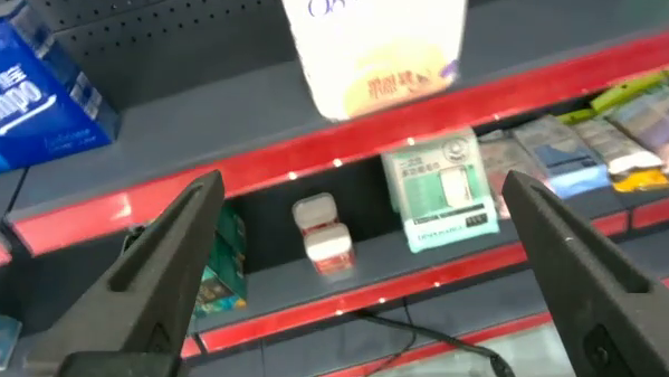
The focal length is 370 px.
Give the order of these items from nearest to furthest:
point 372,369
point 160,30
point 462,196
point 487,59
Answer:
point 487,59, point 160,30, point 462,196, point 372,369

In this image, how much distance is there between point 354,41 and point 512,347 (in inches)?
41.02

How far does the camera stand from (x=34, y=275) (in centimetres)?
79.8

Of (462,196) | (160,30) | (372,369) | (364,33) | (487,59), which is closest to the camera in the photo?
(364,33)

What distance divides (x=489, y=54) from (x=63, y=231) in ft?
1.552

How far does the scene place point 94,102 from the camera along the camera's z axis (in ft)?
1.324

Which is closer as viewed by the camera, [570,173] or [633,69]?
[633,69]

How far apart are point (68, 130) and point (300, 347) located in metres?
0.756

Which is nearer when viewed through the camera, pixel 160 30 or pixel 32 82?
pixel 32 82

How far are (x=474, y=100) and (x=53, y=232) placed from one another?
1.476 feet

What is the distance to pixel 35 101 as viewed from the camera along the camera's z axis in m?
0.366

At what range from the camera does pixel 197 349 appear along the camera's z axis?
671 mm

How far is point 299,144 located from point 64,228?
0.258 m

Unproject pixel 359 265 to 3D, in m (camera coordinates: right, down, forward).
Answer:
(0.047, 0.146, 0.692)

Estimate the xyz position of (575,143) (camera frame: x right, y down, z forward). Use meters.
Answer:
(0.482, -0.089, 0.724)

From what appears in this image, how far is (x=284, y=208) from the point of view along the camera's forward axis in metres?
0.791

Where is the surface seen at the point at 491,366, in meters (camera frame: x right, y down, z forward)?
(0.406, 0.458, 0.927)

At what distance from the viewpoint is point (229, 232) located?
69.5 centimetres

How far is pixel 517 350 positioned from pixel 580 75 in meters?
0.902

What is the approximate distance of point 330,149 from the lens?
0.374 meters

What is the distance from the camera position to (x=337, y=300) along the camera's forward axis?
66.4 cm

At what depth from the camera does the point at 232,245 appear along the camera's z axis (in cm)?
69.2

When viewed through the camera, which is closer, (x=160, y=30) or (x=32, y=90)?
(x=32, y=90)
